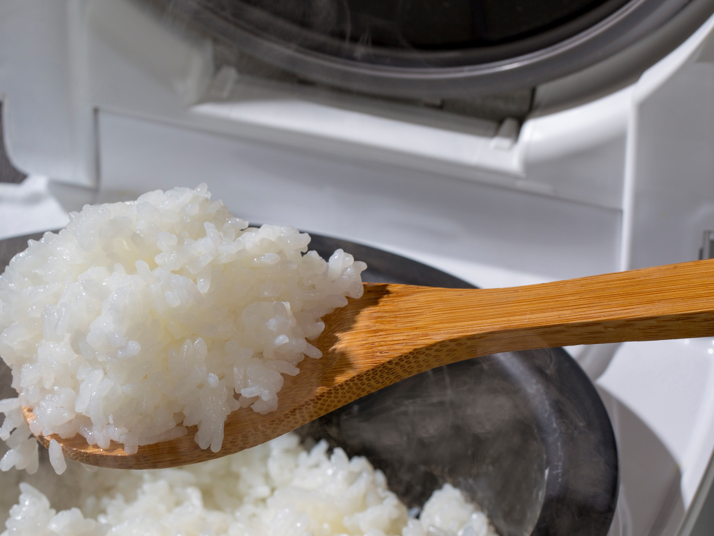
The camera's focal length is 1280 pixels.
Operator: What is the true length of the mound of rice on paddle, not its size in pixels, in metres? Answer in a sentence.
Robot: Along its longest axis, the mound of rice on paddle measures 0.078 meters.
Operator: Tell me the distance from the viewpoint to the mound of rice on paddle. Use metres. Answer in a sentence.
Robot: The mound of rice on paddle lies at roughly 0.269 meters from the camera.
